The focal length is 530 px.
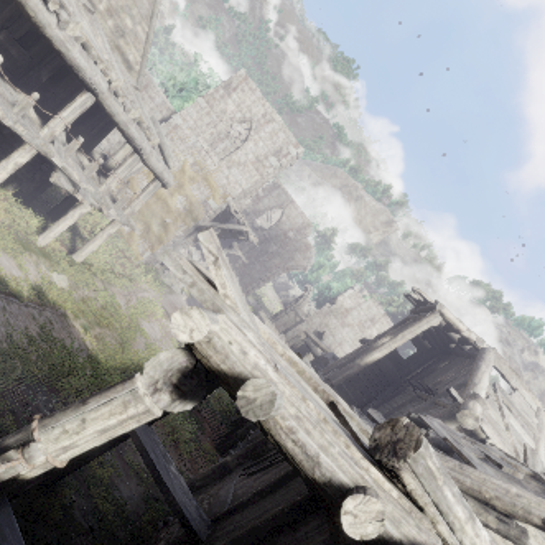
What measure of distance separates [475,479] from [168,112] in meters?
27.2

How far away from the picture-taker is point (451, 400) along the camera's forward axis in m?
18.1

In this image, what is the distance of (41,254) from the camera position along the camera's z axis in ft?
53.7

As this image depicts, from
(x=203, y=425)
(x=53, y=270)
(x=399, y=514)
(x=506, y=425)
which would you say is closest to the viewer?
(x=399, y=514)

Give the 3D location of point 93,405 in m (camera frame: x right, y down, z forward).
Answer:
(-1.61, 1.16, 4.59)

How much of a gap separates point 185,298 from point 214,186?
796 centimetres

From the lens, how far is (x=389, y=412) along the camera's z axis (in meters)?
21.6

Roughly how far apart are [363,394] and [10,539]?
2081 cm

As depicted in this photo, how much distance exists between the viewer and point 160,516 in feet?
41.1

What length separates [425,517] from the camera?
184 inches

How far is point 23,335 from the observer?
11564 mm

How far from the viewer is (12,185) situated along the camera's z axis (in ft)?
55.9

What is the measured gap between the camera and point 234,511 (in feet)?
29.4

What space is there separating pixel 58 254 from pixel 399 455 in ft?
51.7

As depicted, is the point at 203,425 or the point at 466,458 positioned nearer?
the point at 466,458

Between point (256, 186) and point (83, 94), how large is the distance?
18272 millimetres

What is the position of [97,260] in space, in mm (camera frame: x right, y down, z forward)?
(-7882, -565, 22649)

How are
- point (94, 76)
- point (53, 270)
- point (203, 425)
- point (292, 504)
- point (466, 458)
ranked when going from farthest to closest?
point (203, 425) → point (53, 270) → point (94, 76) → point (466, 458) → point (292, 504)

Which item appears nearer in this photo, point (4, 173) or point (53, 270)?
point (4, 173)

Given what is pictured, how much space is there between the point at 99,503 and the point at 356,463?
26.5ft

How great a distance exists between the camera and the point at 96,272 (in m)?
20.6

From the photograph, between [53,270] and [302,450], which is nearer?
[302,450]

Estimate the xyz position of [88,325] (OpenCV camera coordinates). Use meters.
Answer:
(-5.97, 1.64, 16.38)
